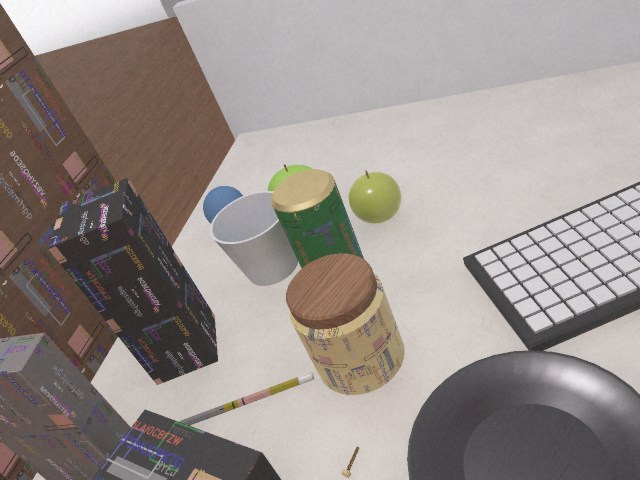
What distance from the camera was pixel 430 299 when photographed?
1.905 ft

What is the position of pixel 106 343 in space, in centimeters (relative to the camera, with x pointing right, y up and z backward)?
(-39.8, -19.3, -111.2)

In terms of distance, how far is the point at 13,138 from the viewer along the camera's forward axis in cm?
96.2

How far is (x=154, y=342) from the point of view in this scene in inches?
22.76

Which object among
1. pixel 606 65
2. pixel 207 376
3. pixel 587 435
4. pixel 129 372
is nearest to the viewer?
pixel 587 435

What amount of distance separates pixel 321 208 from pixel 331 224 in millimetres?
23

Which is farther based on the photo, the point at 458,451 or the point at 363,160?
the point at 363,160

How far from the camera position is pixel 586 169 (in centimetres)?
65.2

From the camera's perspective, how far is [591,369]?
0.446 meters

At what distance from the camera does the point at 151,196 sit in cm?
279.5

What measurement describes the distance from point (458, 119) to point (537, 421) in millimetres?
477

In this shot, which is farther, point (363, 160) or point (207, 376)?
point (363, 160)

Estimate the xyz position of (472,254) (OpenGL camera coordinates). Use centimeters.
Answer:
(15.1, -1.4, -58.9)

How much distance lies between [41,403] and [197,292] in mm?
203

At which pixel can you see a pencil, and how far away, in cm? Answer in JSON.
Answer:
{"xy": [249, 399], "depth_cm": 55.0}

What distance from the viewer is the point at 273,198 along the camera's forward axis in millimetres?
579

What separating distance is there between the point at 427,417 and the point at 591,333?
0.157 m

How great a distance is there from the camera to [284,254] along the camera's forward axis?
0.656 meters

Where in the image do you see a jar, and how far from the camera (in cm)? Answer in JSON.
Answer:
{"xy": [345, 323], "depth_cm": 46.6}
